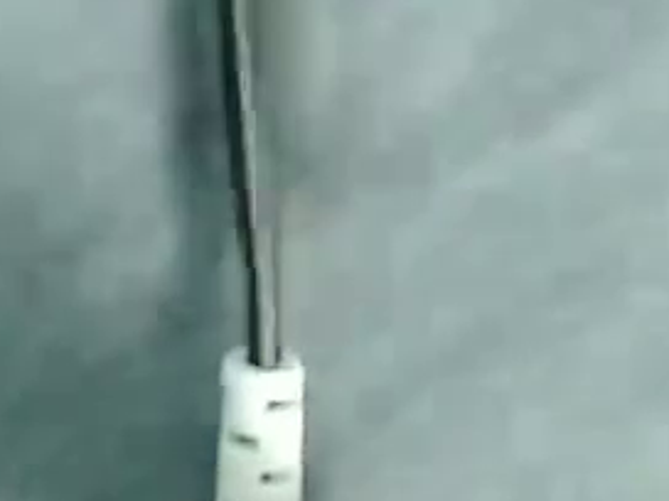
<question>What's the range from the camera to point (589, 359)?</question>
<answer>4.3 inches.</answer>
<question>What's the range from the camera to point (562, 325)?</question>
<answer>4.2 inches.</answer>
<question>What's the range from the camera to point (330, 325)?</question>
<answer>4.2 inches.</answer>
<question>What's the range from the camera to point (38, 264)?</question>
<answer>4.1 inches.</answer>
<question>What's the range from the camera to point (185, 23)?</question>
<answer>3.7 inches.</answer>
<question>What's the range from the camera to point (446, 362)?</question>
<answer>4.3 inches.</answer>
